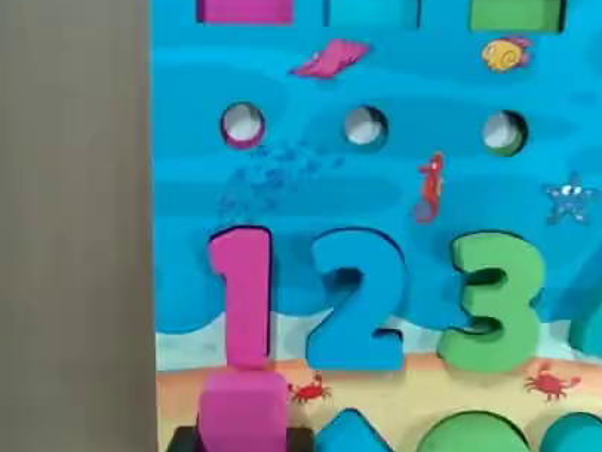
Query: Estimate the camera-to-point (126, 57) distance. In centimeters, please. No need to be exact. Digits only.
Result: 16
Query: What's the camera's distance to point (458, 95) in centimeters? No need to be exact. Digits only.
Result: 16
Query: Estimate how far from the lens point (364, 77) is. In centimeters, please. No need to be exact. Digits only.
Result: 15
